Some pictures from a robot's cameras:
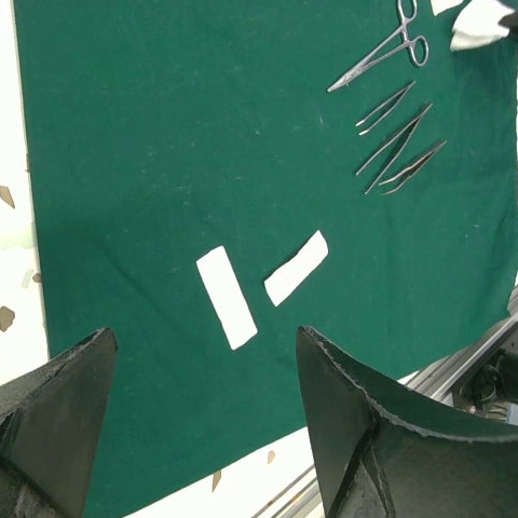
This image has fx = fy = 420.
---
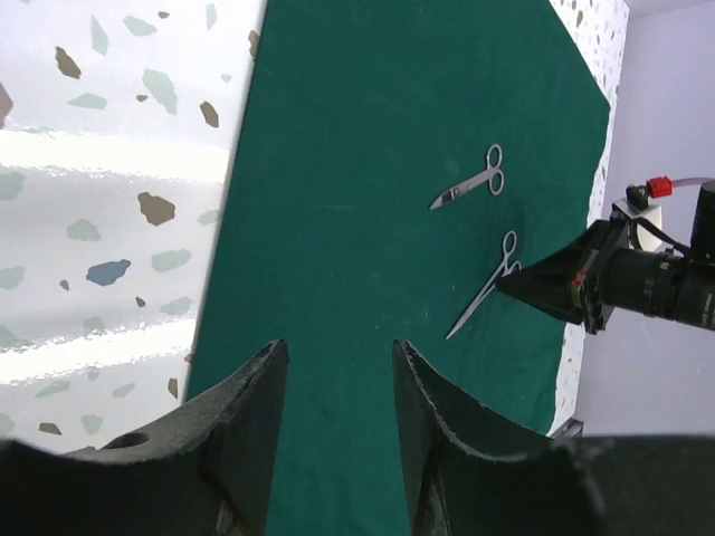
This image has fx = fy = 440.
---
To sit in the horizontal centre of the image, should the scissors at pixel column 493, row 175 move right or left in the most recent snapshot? left
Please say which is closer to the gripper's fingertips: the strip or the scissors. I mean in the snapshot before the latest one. the strip
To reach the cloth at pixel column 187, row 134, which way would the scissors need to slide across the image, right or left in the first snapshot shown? left
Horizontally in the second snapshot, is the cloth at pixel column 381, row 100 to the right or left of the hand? right
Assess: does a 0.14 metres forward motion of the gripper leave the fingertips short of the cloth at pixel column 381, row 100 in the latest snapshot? yes
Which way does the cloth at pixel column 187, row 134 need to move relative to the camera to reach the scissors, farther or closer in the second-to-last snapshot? farther
